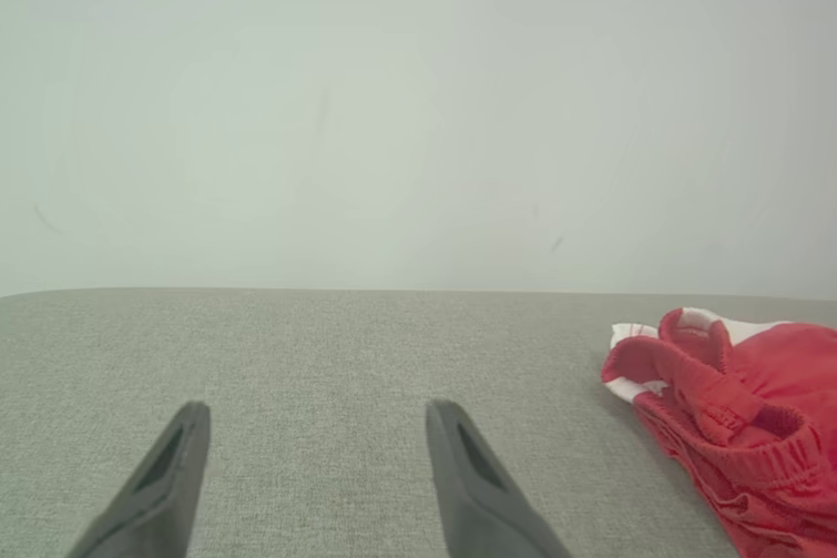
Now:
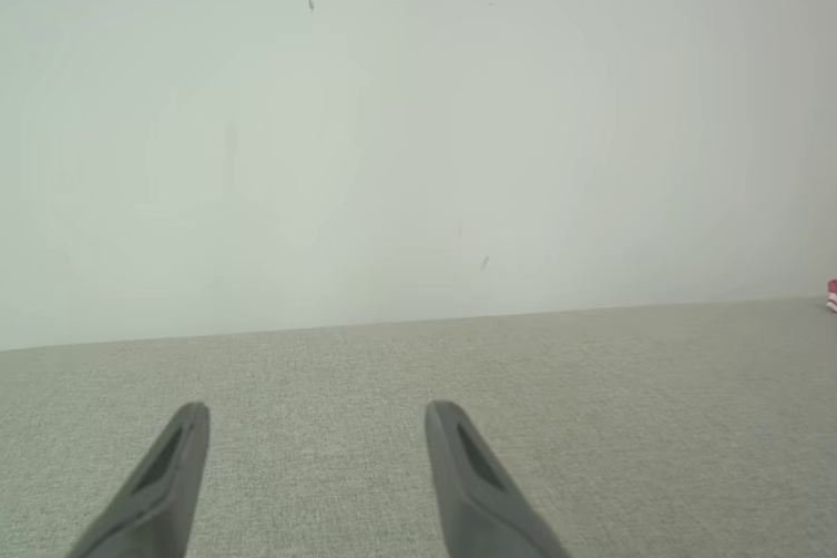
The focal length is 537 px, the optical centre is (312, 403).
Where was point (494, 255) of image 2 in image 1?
[568, 239]
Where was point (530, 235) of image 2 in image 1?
[606, 222]
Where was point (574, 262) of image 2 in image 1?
[647, 252]
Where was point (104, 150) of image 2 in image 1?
[202, 107]
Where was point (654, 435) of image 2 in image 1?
hidden
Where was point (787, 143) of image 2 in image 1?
out of view
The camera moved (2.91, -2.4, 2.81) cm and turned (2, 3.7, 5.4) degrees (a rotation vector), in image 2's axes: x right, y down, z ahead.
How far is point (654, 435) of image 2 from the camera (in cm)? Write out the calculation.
Match in image 1: hidden, so can't triangulate
Depth by eye ≈ 28.5 cm
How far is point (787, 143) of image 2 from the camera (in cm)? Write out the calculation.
Match in image 1: out of view, so can't triangulate
Depth by eye ≈ 57.2 cm
